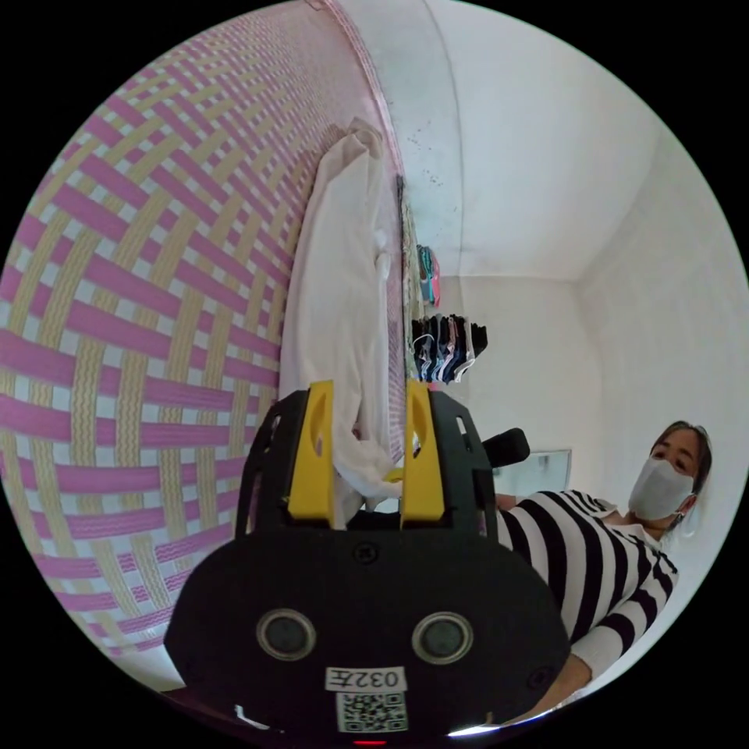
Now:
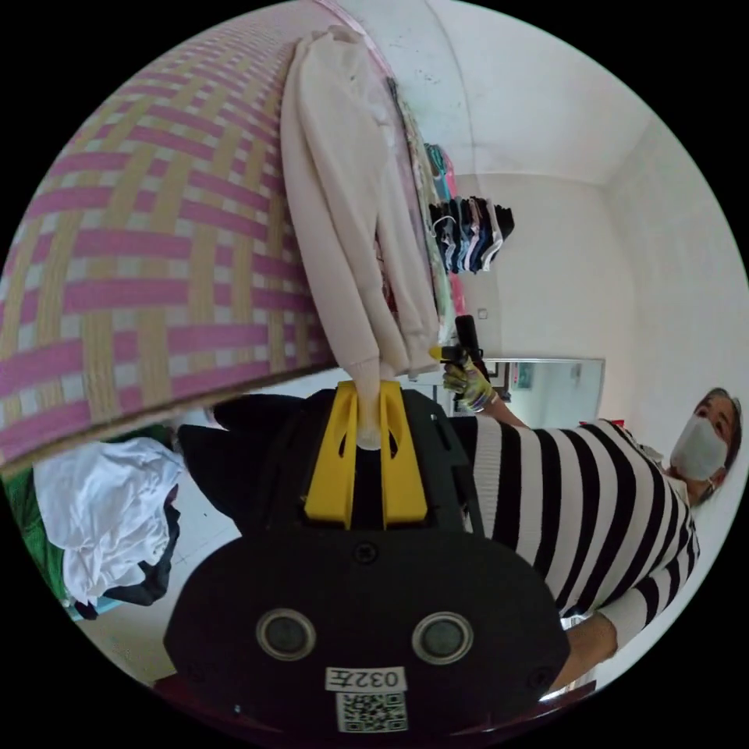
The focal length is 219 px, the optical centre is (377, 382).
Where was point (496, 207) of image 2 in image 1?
[472, 326]
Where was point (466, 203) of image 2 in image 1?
[446, 321]
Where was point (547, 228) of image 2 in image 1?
[519, 330]
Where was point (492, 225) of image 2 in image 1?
[467, 345]
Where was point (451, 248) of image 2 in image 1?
[427, 363]
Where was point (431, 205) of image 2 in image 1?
[413, 321]
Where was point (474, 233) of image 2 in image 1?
[449, 352]
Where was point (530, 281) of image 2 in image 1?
[499, 381]
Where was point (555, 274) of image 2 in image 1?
[524, 373]
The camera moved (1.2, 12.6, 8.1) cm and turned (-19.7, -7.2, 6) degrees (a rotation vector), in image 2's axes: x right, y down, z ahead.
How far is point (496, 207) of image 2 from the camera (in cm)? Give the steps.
In image 1: (472, 326)
Lens distortion: too large to triangulate
Depth: about 69.7 cm
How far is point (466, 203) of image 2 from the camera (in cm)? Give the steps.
In image 1: (446, 321)
Lens distortion: too large to triangulate
Depth: about 70.7 cm
